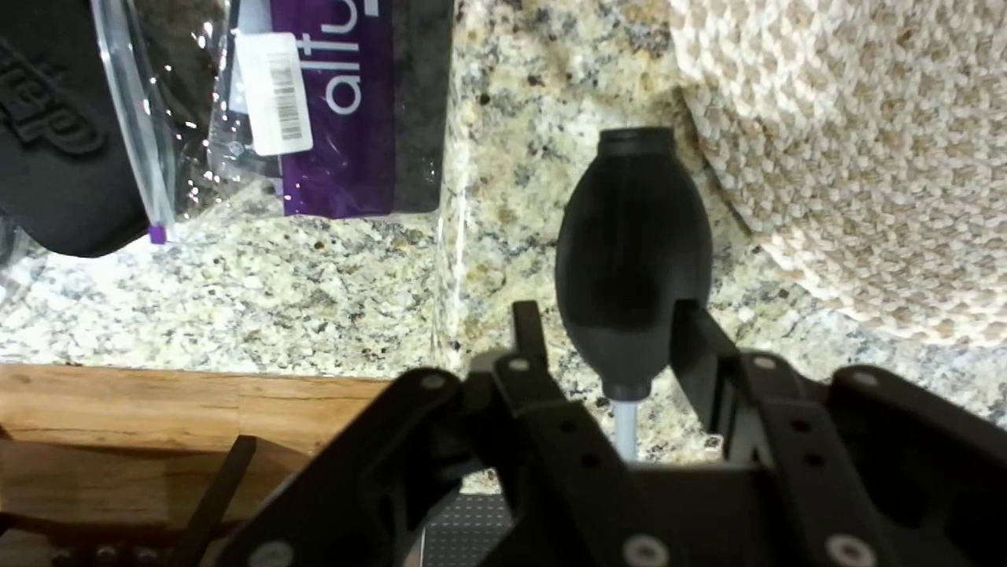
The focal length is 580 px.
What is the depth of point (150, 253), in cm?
34.3
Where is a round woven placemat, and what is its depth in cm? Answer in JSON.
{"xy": [857, 158], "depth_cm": 24.6}
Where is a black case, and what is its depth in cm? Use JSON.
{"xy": [63, 150], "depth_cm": 26.5}
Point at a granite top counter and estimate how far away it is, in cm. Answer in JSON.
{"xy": [496, 259], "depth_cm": 24.6}
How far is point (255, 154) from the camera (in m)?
0.269
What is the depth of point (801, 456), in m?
0.090
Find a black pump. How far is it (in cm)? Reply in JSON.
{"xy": [634, 243], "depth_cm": 17.9}
